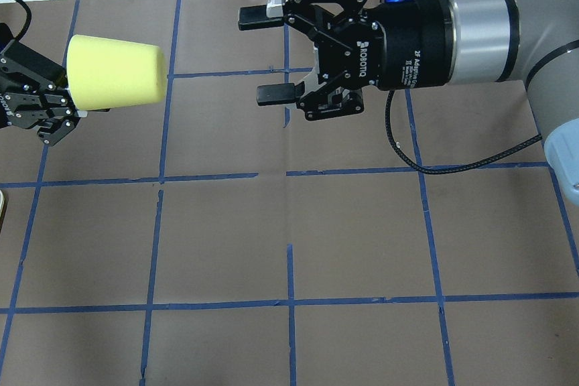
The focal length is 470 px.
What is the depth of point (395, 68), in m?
0.39
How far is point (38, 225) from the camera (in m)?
0.87
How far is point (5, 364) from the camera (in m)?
0.77
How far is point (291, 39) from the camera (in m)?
1.01
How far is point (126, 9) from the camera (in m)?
1.08
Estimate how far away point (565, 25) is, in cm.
35.5
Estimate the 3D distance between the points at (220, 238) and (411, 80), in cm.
52.5
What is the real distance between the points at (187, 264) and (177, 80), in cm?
39.1
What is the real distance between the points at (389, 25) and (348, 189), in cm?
50.9
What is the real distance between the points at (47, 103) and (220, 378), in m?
0.49
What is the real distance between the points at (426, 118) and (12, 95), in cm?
70.8
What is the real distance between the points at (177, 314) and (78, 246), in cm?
22.6
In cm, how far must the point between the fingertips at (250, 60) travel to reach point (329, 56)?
7.3
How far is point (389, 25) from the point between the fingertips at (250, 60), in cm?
12.7
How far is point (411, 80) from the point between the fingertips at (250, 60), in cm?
14.4
